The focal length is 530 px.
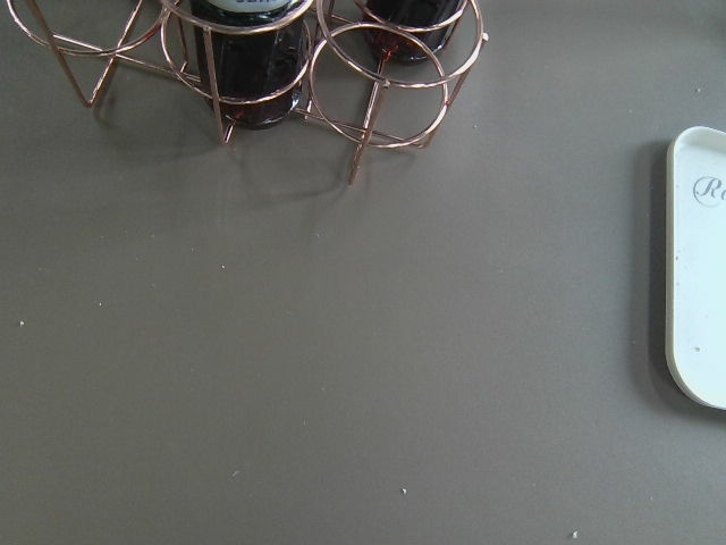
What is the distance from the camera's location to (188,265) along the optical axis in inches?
13.06

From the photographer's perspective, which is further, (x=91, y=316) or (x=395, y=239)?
(x=395, y=239)

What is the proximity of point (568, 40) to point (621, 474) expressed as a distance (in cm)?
33.8

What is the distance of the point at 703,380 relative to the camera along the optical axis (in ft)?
1.232

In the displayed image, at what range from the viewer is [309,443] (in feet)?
1.042

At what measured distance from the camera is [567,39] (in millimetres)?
437

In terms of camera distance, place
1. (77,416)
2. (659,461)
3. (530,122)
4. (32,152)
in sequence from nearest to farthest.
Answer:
1. (77,416)
2. (32,152)
3. (659,461)
4. (530,122)

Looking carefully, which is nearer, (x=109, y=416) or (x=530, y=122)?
(x=109, y=416)

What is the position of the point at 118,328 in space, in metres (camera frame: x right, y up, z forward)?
(-0.146, -0.032, 0.314)

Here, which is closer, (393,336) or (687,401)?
(393,336)

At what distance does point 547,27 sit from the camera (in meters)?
0.436

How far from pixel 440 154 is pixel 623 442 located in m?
0.235

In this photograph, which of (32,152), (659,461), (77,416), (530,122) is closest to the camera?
(77,416)

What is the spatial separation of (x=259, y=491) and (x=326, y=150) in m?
0.225

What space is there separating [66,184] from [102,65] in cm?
8.9

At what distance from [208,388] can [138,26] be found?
0.838 feet

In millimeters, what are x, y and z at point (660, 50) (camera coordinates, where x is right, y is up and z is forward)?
(256, 194, 453)

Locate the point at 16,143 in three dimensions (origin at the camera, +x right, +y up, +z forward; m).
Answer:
(-0.219, 0.083, 0.331)

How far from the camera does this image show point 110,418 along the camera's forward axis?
301mm

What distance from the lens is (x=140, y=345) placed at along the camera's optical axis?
0.314 m

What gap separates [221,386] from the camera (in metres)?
0.317

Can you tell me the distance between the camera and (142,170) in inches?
13.46

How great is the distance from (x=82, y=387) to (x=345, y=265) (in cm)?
17.2
